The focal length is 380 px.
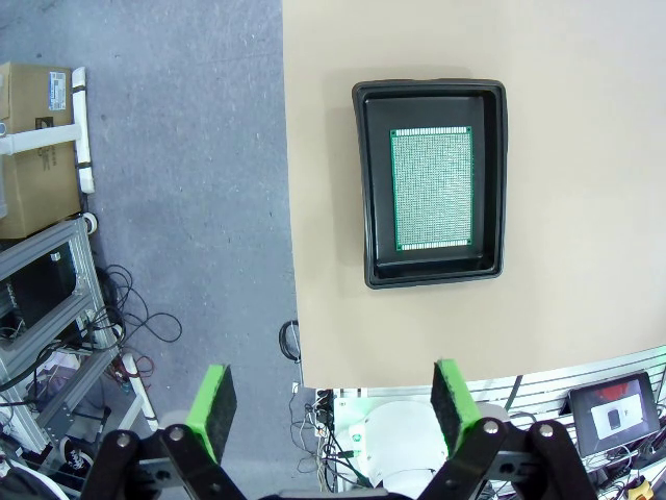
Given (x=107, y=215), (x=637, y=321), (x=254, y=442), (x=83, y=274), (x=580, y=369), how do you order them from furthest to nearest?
(x=254, y=442)
(x=107, y=215)
(x=83, y=274)
(x=580, y=369)
(x=637, y=321)

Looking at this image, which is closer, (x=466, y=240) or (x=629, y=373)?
(x=466, y=240)

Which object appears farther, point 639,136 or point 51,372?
point 51,372

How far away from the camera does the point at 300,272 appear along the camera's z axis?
38.9 cm

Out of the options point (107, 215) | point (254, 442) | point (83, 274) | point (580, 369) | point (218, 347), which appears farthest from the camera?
point (254, 442)

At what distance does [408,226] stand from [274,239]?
974 millimetres

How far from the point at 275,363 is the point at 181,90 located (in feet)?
3.641

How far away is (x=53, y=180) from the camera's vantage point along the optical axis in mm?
1056

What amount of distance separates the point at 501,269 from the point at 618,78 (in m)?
0.269

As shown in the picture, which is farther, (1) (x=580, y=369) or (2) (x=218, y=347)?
(2) (x=218, y=347)

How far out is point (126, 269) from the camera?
135.5 cm

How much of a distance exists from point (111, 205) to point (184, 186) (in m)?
0.333

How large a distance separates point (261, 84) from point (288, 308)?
808mm

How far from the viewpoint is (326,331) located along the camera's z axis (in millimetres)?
414

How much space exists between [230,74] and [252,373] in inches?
46.27

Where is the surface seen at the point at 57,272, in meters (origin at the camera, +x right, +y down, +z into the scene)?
(-0.972, 0.062, 1.070)

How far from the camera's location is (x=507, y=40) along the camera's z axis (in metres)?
0.298

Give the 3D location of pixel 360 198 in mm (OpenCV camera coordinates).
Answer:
(27, -54, 360)

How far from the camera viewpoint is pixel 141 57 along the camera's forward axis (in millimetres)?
1056

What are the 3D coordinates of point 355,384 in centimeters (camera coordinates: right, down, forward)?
(2.7, 16.0, 44.1)

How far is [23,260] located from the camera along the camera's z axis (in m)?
0.867

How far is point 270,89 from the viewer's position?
3.642 feet

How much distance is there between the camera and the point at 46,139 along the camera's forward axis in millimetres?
940
